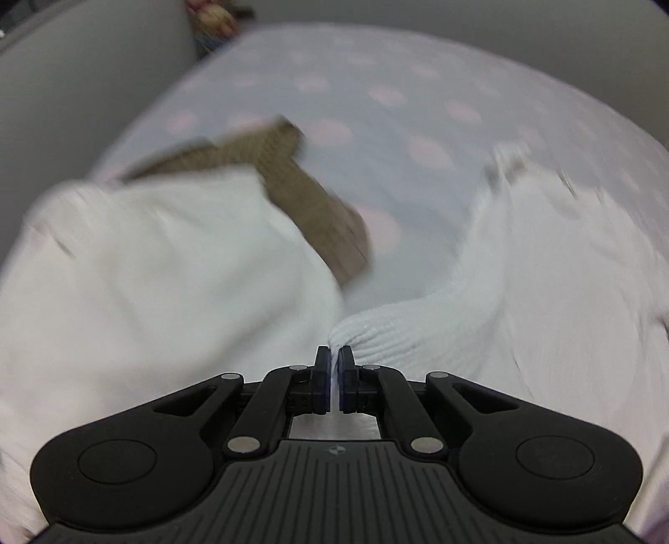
* **camera depth of the white crinkled garment at 522,268:** 316 mm
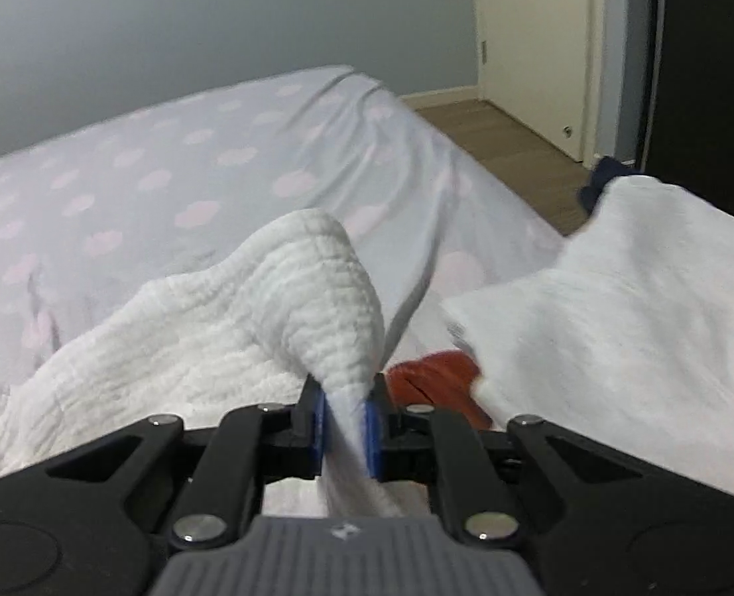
* **camera depth of the surface at 48,217:** 729 mm
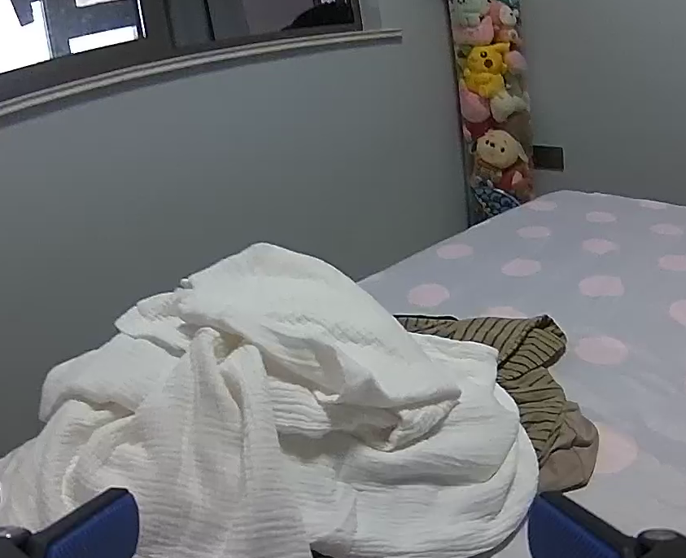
* **camera depth of the surface at 93,327:** 1388 mm
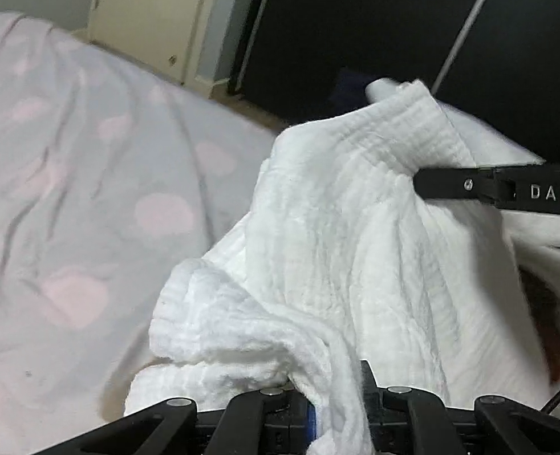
* **camera depth of the dark wardrobe at 506,5:** 859 mm
